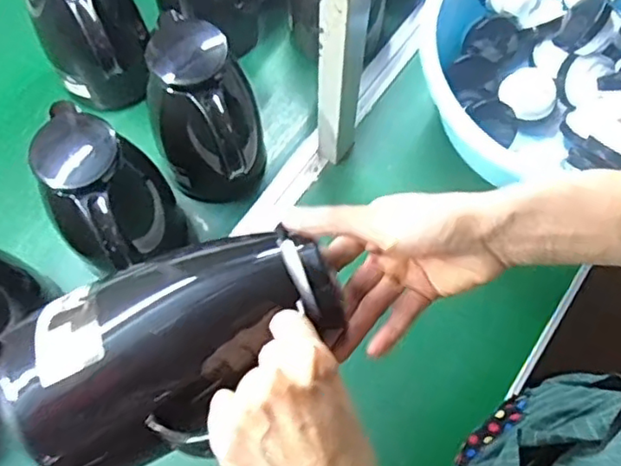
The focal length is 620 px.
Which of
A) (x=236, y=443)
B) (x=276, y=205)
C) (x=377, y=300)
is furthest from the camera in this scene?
(x=276, y=205)

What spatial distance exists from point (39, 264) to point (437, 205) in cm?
55.9

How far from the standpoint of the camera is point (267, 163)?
829 millimetres

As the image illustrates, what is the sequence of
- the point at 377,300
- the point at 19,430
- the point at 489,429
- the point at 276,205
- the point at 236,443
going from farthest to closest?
the point at 276,205, the point at 489,429, the point at 377,300, the point at 19,430, the point at 236,443

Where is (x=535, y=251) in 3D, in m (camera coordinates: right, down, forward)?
(0.136, 0.011, 0.374)

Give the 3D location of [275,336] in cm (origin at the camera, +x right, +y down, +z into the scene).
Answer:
(-2.1, 6.2, 37.1)

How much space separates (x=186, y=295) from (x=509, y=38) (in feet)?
2.085

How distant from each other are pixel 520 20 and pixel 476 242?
1.788 feet

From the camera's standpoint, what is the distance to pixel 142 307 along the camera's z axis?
387 mm

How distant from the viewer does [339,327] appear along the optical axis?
0.406 m

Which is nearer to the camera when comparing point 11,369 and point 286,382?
point 286,382

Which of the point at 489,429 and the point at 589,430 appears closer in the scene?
the point at 589,430

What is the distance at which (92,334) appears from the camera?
0.383 metres

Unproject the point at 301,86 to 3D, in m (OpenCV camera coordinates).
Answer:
(-0.012, -0.205, 0.863)

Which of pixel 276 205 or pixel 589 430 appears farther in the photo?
pixel 276 205

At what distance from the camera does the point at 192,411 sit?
0.394 meters

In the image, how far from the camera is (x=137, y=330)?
38.3 cm

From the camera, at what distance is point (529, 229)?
368mm

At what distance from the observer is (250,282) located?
402 mm

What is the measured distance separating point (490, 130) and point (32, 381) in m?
0.595

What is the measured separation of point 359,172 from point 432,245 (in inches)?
16.75

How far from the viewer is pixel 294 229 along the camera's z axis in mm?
392

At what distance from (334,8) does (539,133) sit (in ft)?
1.294
